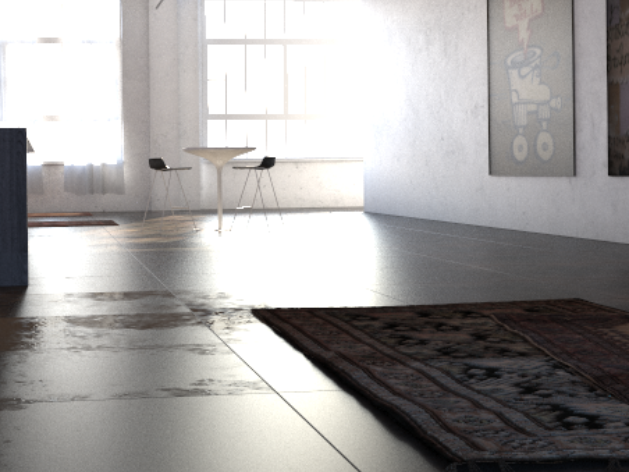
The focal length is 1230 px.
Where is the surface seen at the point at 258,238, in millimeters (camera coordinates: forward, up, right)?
(12206, -25, -562)

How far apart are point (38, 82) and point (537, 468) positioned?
61.7 ft

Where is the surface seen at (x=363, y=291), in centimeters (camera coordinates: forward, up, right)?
(688, -31, 27)

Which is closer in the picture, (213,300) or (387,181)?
(213,300)

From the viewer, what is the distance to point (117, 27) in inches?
828

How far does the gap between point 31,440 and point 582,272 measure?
5.48 m

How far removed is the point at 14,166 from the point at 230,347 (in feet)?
10.2

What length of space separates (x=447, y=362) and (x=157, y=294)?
9.55 feet

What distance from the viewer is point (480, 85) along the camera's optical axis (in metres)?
14.3

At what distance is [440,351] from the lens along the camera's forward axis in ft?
14.9

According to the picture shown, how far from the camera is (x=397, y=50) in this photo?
57.6 feet

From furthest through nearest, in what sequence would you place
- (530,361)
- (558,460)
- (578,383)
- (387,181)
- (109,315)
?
(387,181)
(109,315)
(530,361)
(578,383)
(558,460)

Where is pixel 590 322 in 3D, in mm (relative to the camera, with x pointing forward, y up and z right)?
(5282, -357, 1150)

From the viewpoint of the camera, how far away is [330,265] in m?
8.78

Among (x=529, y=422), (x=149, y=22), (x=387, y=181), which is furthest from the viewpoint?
(x=149, y=22)

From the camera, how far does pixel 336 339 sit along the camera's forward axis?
4.82 metres

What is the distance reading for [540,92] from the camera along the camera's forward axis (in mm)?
12605

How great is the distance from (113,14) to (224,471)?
62.3ft

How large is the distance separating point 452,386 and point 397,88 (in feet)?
46.1

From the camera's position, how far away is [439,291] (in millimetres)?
6855

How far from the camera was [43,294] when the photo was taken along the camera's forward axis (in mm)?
6846

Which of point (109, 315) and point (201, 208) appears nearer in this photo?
point (109, 315)

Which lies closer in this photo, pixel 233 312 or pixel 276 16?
pixel 233 312
